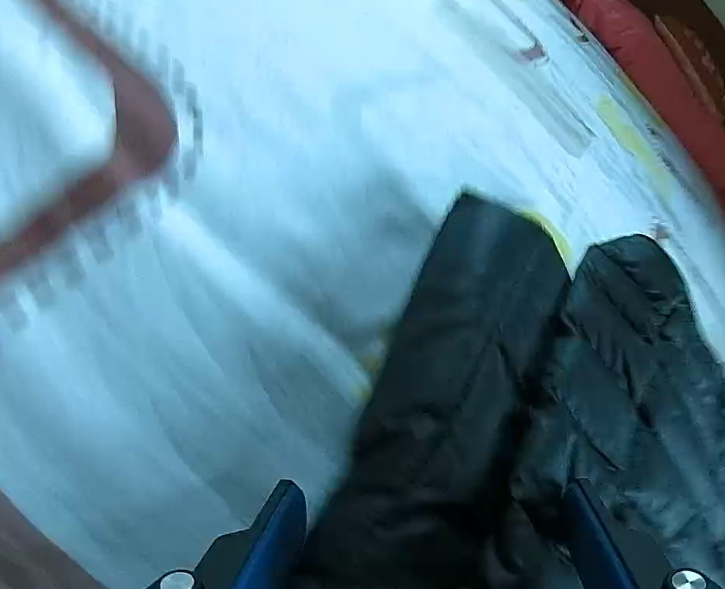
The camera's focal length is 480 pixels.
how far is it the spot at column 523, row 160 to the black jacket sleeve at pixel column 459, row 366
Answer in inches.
8.3
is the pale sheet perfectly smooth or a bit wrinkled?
It's a bit wrinkled, with soft creases running across it.
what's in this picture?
A shiny black padded garment lying on a pale patterned sheet, with two gripper fingers at the bottom edge.
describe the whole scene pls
A shiny black padded garment lies on a pale bluish-white sheet printed with reddish-brown and yellow shapes. Something red sits in the top right corner, and a brown surface shows at the bottom left. The tips of two dark gripper fingers poke in from the bottom, and the image is somewhat blurry.
